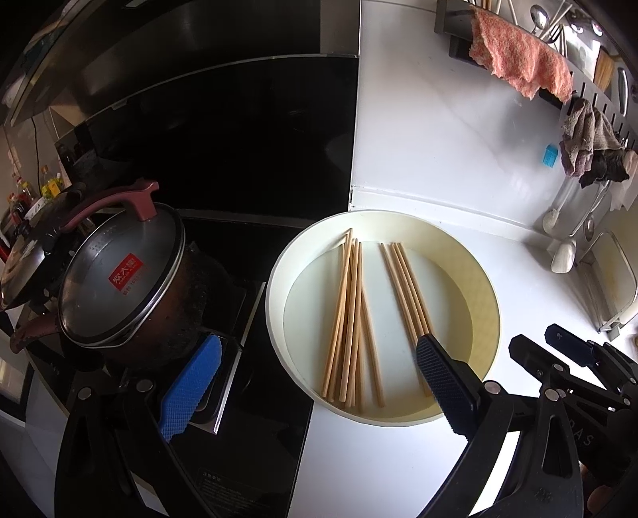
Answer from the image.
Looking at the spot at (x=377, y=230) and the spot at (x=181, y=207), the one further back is the spot at (x=181, y=207).
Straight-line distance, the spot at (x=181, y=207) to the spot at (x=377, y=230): 16 inches.
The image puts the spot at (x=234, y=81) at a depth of 10 inches.
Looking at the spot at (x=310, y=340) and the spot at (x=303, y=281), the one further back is the spot at (x=303, y=281).
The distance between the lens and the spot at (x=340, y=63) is 9 inches.
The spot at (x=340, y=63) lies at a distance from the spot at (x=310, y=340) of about 14 inches.
